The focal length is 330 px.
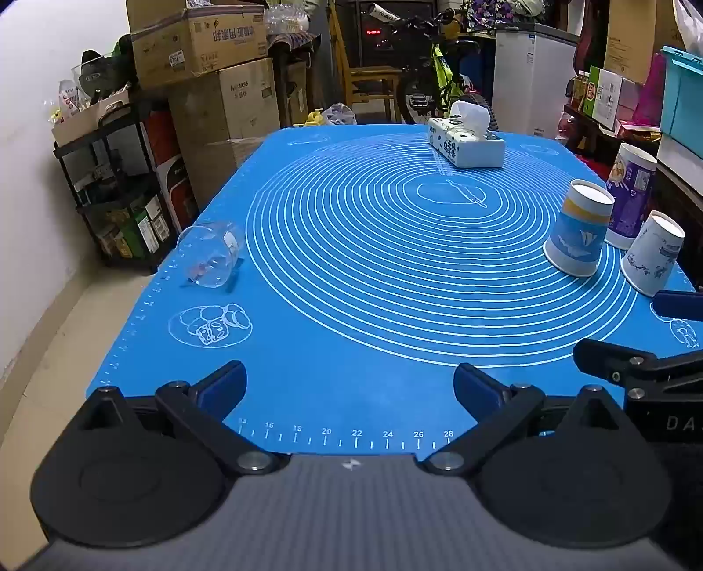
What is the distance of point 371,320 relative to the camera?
26.8 centimetres

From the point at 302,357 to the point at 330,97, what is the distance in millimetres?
2312

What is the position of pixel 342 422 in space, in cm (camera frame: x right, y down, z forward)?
(-0.6, 9.0, 20.2)

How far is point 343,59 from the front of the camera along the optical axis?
5.607 ft

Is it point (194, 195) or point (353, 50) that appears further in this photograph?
point (353, 50)

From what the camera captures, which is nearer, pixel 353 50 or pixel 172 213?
pixel 172 213

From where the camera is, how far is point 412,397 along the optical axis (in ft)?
0.70

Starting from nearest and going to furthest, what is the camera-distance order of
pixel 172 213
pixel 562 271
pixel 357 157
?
pixel 562 271, pixel 357 157, pixel 172 213

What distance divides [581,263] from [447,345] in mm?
183

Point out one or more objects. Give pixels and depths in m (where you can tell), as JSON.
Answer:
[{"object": "bicycle", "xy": [444, 78]}, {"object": "white floral cup", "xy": [652, 252]}, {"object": "purple cup", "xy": [631, 196]}, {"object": "tissue box", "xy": [465, 139], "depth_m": 0.455}, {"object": "blue mat", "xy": [351, 360], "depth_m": 0.239}, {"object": "white cabinet", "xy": [534, 75], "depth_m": 1.132}]

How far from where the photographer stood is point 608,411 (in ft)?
0.21

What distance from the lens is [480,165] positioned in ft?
1.59

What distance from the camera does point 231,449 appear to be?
62 millimetres

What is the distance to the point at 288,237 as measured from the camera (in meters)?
0.36

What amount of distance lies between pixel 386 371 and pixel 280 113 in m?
1.40

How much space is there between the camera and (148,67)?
2.365 feet

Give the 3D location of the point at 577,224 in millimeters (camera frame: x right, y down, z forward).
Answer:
(223, -61, 265)

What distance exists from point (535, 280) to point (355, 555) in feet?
1.03
